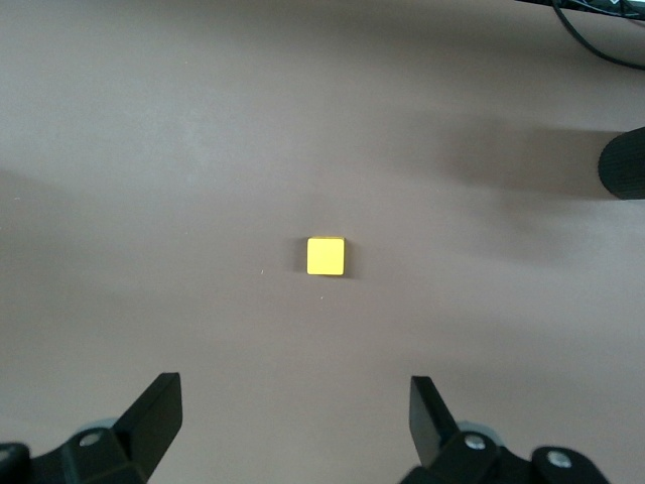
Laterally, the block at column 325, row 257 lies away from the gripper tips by 1.4 centimeters right.
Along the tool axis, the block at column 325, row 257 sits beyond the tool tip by 37.2 centimeters.
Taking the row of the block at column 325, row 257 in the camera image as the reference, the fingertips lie below it.
